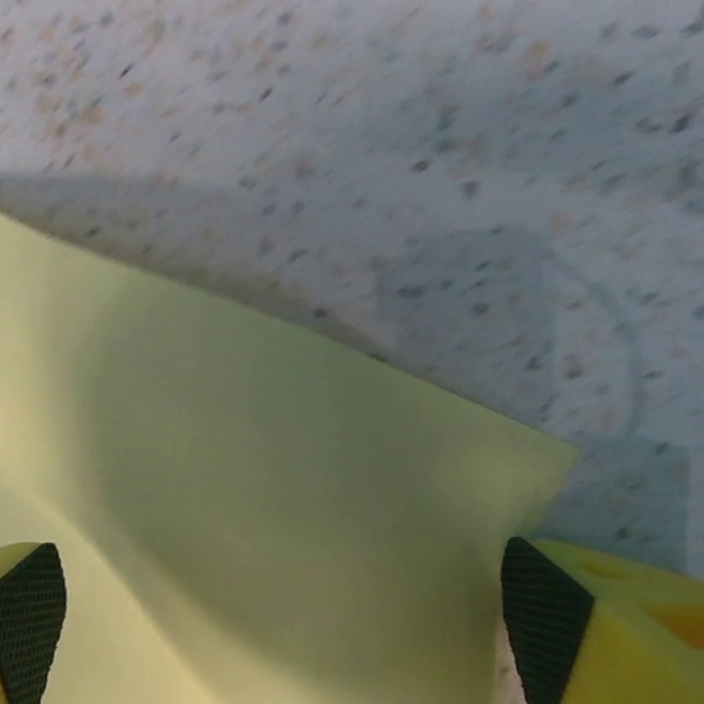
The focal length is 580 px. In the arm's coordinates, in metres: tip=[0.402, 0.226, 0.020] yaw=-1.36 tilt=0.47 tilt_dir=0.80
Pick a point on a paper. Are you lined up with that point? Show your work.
Paper: at (280, 517)
Going straight down, the gripper lands at: (297, 544)
Gap right in the image ≈ -0.003 m
Gap up in the image ≈ 0.005 m
Image right, in the arm's axes = (cos(yaw), sin(yaw)) = (cos(-1.36), sin(-1.36)) = (0.209, -0.978)
Image up, in the arm's axes = (-sin(yaw), cos(yaw)) = (0.978, 0.209)
Move = gap right · image right + gap up · image up = -0.003 · (0.209, -0.978) + 0.005 · (0.978, 0.209) = (0.004, 0.004) m
Target = tip + move = (0.402, 0.226) + (0.004, 0.004) = (0.406, 0.230) m
Distance to move = √(0.004² + 0.004²) = 0.006 m
Lined up (within 0.02 m)? 0.006 < 0.02, so yes
